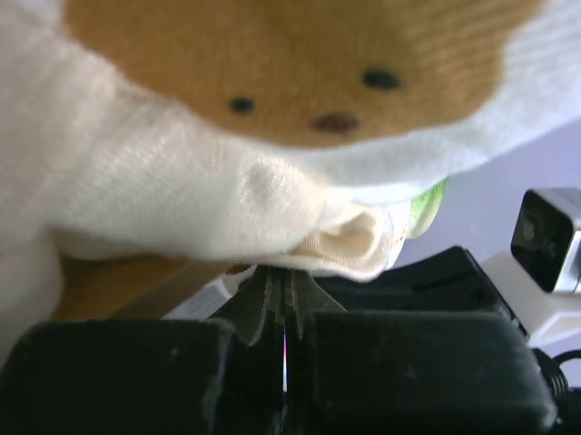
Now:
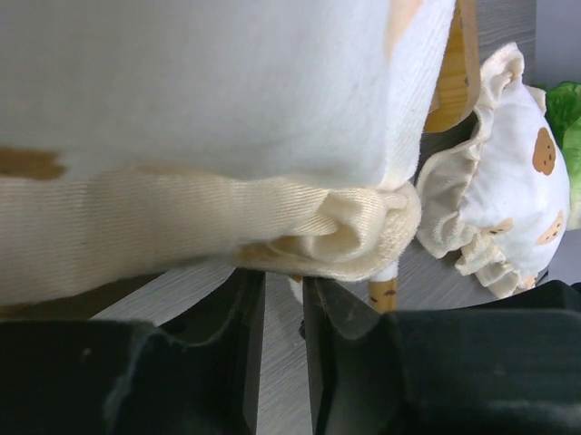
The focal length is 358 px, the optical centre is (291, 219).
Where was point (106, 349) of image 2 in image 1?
on the gripper
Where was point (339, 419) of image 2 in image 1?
on the gripper
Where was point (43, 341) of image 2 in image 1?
on the gripper
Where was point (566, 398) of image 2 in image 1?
on the gripper
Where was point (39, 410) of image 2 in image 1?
on the gripper
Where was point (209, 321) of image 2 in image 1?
on the gripper
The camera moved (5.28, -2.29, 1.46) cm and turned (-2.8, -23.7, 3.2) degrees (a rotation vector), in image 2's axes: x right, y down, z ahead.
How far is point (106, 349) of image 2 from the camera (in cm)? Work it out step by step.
Match in image 1: it moves with the camera, so can't triangulate
Depth ≈ 3.2 cm
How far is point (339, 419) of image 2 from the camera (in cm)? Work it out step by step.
Match in image 1: it moves with the camera, so can't triangulate
Depth ≈ 6.7 cm
